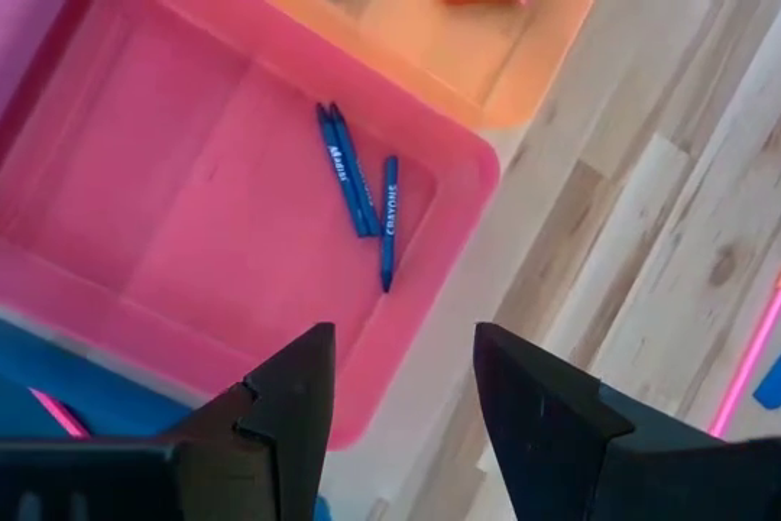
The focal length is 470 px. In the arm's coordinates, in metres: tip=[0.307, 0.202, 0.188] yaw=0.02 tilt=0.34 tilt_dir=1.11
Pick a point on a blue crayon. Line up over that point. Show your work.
Blue crayon: at (336, 158)
Spot straight below the gripper: (337, 280)
Offset right in the picture: about -0.001 m
Offset up in the picture: about 0.077 m
Picture right, in the arm's axes = (cos(yaw), sin(yaw)) = (cos(0.02), sin(0.02)) = (1.000, 0.020)
Picture up, in the arm's axes = (-sin(yaw), cos(yaw)) = (-0.020, 1.000)
Move = offset right * picture right + offset up * picture up = -0.001 * (1.000, 0.020) + 0.077 * (-0.020, 1.000) = (-0.003, 0.077) m
New position = tip + move = (0.307, 0.202) + (-0.003, 0.077) = (0.304, 0.279) m
Distance to move = sqrt((-0.003)^2 + 0.077^2) = 0.077 m
Already lined up (within 0.02 m)? 0.077 >= 0.02, so no
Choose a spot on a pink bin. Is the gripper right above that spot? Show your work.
Pink bin: at (125, 201)
Spot straight below the gripper: (337, 280)
Offset right in the picture: about -0.128 m
Offset up in the picture: about 0.050 m
Picture right, in the arm's axes = (cos(yaw), sin(yaw)) = (cos(0.02), sin(0.02)) = (1.000, 0.020)
Picture up, in the arm's axes = (-sin(yaw), cos(yaw)) = (-0.020, 1.000)
Move = offset right * picture right + offset up * picture up = -0.128 * (1.000, 0.020) + 0.050 * (-0.020, 1.000) = (-0.129, 0.047) m
New position = tip + move = (0.307, 0.202) + (-0.129, 0.047) = (0.178, 0.249) m
Distance to move = sqrt((-0.129)^2 + 0.047^2) = 0.137 m
Lined up (within 0.02 m)? 0.137 >= 0.02, so no
